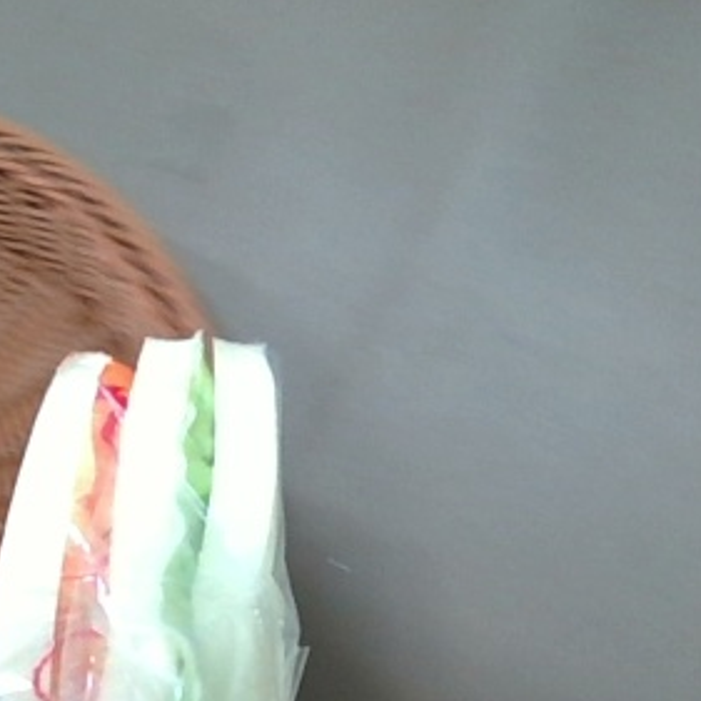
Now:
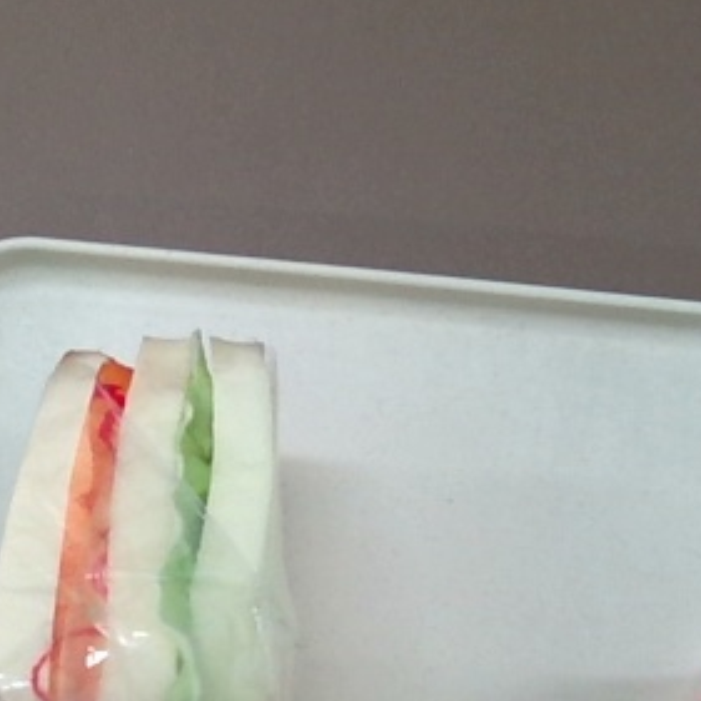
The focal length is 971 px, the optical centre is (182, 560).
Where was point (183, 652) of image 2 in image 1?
moved
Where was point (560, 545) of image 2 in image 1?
out of view
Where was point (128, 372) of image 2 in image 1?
moved
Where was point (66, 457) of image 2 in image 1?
moved
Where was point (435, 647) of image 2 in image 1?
out of view
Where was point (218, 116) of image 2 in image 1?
out of view
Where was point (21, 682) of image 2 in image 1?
moved
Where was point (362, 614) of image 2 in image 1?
out of view
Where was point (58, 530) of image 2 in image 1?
moved
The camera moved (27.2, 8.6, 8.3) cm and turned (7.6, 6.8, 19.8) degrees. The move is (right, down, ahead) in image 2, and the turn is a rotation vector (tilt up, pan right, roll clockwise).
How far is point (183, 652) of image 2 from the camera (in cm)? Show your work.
In image 1: it moved, so can't triangulate
Depth: about 13.2 cm
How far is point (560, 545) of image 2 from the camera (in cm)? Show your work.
In image 1: out of view, so can't triangulate
Depth: about 27.0 cm
